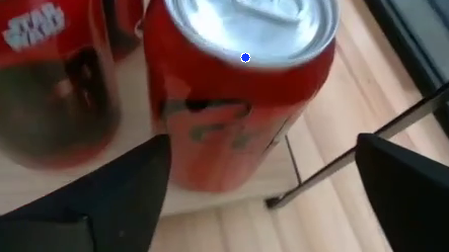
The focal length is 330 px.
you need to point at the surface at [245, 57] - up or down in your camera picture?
up
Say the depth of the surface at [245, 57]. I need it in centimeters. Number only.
9.2
